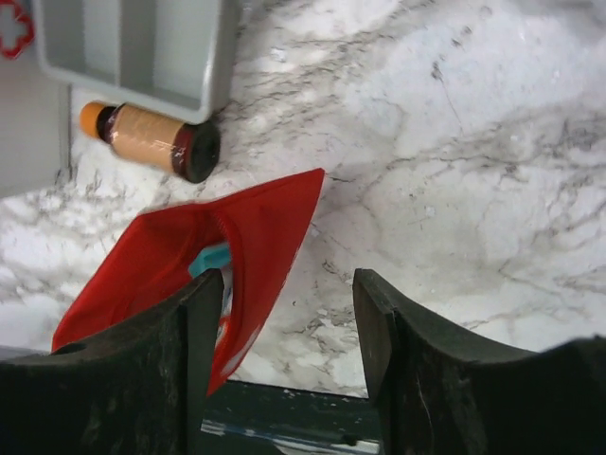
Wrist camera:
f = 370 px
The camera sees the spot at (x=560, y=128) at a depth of 20 centimetres.
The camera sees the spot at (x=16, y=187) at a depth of 30 centimetres.
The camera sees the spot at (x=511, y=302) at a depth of 24 centimetres.
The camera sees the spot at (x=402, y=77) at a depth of 22 centimetres.
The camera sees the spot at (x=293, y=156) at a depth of 26 centimetres.
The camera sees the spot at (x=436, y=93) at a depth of 22 centimetres.
